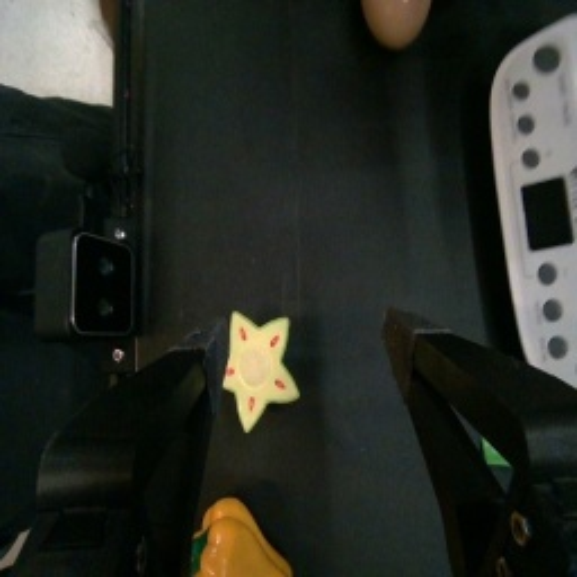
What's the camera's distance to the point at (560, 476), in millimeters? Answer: It's 61mm away.
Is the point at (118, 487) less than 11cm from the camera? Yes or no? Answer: Yes.
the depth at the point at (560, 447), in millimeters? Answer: It's 61mm away.
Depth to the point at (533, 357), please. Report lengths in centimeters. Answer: Its depth is about 20.8cm.
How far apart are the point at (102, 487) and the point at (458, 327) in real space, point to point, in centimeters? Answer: About 23.0cm apart.
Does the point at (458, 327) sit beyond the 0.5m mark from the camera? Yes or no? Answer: No.
